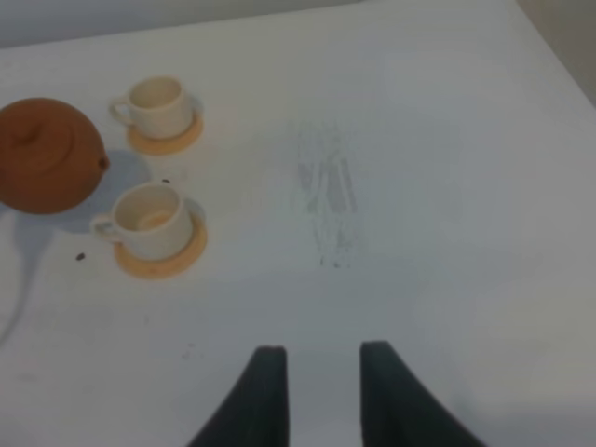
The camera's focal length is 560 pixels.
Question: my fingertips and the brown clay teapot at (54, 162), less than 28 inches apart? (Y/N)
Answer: Y

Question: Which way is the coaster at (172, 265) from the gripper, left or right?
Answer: left

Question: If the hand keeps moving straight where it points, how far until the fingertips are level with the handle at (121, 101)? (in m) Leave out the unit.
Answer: 0.414

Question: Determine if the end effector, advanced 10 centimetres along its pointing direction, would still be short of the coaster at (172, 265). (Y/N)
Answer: Y

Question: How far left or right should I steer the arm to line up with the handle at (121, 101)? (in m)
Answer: 0.160 to the left

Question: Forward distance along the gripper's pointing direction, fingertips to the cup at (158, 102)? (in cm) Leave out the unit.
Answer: 42.7

